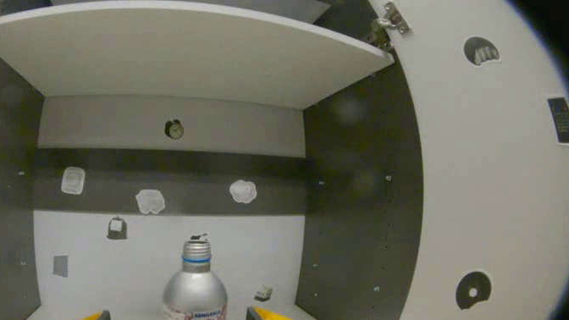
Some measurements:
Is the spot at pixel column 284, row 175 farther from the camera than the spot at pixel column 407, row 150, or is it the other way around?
The spot at pixel column 284, row 175.
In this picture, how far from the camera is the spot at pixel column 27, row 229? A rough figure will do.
259mm.
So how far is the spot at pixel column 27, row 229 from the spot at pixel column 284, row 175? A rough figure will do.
461mm.
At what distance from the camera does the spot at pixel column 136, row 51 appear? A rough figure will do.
265mm.
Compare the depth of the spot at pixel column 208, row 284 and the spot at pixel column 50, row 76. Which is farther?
The spot at pixel column 50, row 76.
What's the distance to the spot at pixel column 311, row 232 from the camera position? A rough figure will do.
486mm.
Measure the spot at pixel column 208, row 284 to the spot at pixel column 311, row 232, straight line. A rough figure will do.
310mm.
